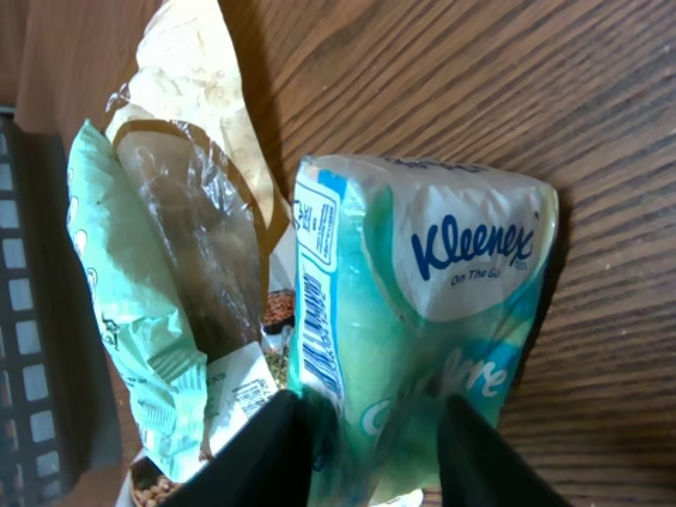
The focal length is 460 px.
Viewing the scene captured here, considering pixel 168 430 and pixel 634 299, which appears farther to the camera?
pixel 168 430

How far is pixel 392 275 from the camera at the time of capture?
0.071m

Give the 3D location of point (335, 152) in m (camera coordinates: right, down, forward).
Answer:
(0.000, -0.033, 0.151)

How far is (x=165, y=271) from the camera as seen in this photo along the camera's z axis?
14.9 centimetres

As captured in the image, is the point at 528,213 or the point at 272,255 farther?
the point at 272,255

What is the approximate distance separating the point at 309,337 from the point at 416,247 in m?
0.026

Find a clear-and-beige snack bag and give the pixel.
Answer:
[185,241]

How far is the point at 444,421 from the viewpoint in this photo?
8.6cm

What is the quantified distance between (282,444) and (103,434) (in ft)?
1.229

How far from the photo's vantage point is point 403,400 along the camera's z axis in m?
0.082

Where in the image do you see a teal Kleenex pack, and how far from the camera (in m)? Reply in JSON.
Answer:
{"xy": [438, 282], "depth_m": 0.076}

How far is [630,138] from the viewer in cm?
8.4

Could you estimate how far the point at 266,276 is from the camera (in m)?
0.155

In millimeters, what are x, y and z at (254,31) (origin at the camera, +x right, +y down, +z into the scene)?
(-33, -88, 183)

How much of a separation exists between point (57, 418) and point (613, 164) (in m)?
0.411

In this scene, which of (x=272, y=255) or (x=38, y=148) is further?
(x=38, y=148)

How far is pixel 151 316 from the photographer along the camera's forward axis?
13.1 centimetres

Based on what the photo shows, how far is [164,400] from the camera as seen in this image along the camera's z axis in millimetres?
142

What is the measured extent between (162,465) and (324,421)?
11.0 cm
